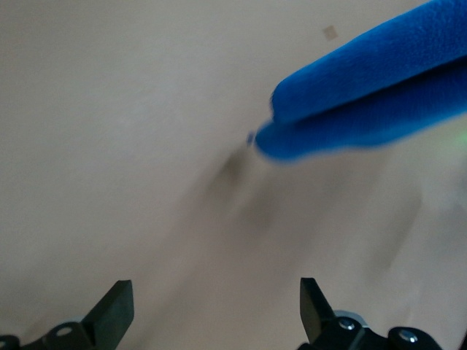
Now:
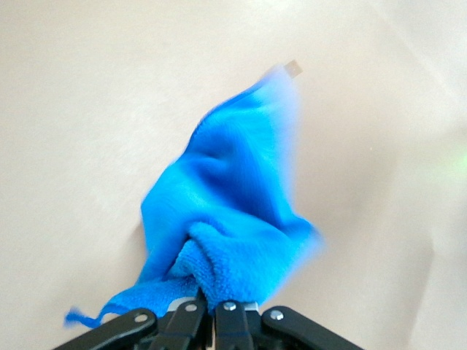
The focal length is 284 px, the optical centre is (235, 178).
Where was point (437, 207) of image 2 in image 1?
[430, 168]
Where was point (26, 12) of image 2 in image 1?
out of view
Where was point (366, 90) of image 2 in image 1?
hidden
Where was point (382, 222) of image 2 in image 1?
[385, 172]
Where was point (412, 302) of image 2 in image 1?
[398, 237]
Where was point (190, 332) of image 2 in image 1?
on the gripper
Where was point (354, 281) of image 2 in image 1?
[357, 213]
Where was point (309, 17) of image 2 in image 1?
out of view
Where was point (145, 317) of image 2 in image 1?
on the gripper
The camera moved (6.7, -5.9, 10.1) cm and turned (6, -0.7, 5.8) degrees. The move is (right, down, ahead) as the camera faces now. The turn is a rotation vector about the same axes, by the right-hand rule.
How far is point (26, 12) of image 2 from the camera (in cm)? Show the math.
In image 1: out of view, so can't triangulate
Depth ≈ 31.8 cm
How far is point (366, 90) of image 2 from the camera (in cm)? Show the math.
In image 1: hidden, so can't triangulate
Depth ≈ 52.2 cm
